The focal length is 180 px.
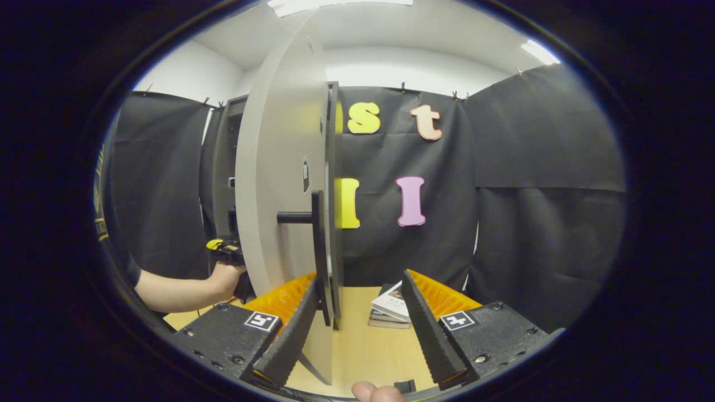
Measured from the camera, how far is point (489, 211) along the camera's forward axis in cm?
75.5

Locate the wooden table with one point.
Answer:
(363,347)

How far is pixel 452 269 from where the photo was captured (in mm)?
838

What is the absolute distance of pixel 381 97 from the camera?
925 mm

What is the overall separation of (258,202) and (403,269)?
0.863 metres

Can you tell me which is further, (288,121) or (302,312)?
(288,121)

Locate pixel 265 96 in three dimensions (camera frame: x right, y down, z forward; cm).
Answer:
(-6.5, -8.7, 9.0)

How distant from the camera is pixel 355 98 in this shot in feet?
3.046

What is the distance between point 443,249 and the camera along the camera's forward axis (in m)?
0.833

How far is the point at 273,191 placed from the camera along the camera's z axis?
0.410ft

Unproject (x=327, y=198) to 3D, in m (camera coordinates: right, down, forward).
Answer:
(-0.078, -0.020, 0.442)

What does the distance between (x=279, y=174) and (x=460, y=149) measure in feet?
3.435

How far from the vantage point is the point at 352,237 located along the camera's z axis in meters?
0.811

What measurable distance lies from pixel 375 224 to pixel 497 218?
2.102ft

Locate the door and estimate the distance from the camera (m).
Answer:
(279, 190), 0.137 m

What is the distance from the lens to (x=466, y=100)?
32.52 inches

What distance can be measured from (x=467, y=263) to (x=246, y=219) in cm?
108.2

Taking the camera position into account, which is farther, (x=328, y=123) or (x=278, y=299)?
(x=328, y=123)
